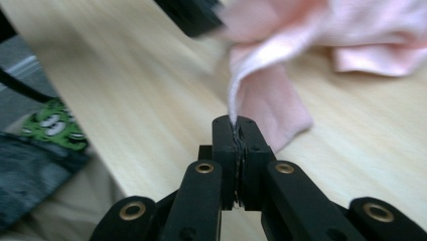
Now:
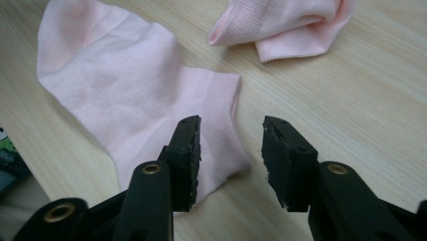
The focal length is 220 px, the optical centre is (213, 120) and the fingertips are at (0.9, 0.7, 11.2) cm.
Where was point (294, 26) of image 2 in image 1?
[380, 41]
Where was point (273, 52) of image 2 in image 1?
[356, 64]
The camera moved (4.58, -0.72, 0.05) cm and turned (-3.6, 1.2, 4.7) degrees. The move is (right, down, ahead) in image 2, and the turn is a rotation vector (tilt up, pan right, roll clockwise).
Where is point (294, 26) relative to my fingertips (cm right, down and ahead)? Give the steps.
In image 1: (380, 41)
Lens distortion: small
Corrected for the turn = (380, 41) rotated by (3.6, -1.2, -4.7) degrees = (370, 13)
Parallax in x = 370 - 294 = 76 px
Pixels from centre = 370 - 213 = 157 px
Depth = (focal length * move right - pixels from centre * move ahead) / parallax = (220 * 4.58 - 157 * 0.05) / 76 = (1007.6 - 7.85) / 76 = 999.75 / 76 = 13.2 cm
Right of the camera = (x - centre x) * depth / focal length = (294 - 213) * 13.2 / 220 = 4.9 cm
Down from the camera = (y - centre y) * depth / focal length = (26 - 120) * 13.2 / 220 = -5.6 cm
Offset = (right, down, depth) - fingertips = (4.9, -5.6, 13.2) - (0.9, 0.7, 11.2) = (4.0, -6.3, 2.0) cm
Would closing now pinch that exact spot? no
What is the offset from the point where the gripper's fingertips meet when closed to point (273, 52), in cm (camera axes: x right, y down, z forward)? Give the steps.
In image 1: (356, 64)
Lens distortion: small
Corrected for the turn = (356, 64) rotated by (3.6, -1.2, -4.7) degrees = (347, 38)
Parallax in x = 347 - 273 = 74 px
Pixels from centre = 347 - 213 = 134 px
Depth = (focal length * move right - pixels from centre * move ahead) / parallax = (220 * 4.58 - 134 * 0.05) / 74 = (1007.6 - 6.7) / 74 = 1000.9 / 74 = 13.5 cm
Right of the camera = (x - centre x) * depth / focal length = (273 - 213) * 13.5 / 220 = 3.7 cm
Down from the camera = (y - centre y) * depth / focal length = (52 - 120) * 13.5 / 220 = -4.2 cm
Offset = (right, down, depth) - fingertips = (3.7, -4.2, 13.5) - (0.9, 0.7, 11.2) = (2.8, -4.9, 2.3) cm
Would closing now pinch that exact spot? no
